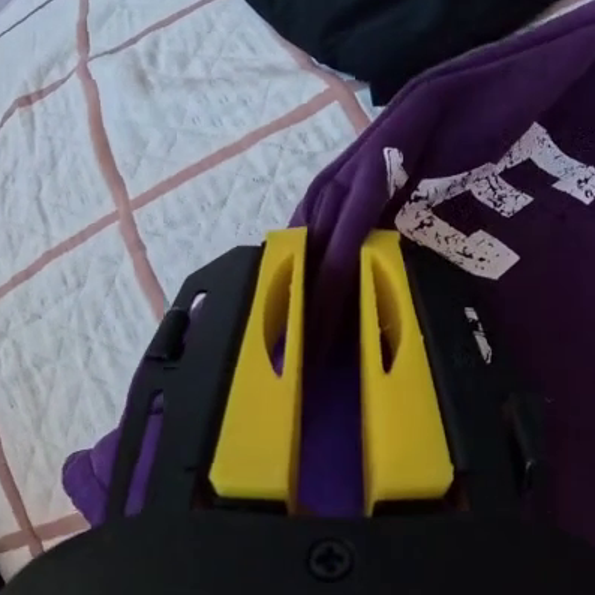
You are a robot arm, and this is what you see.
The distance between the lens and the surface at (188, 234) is 27.5 centimetres.
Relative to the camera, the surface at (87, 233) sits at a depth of 29.4 centimetres.
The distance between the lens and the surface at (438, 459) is 6.9 centimetres.
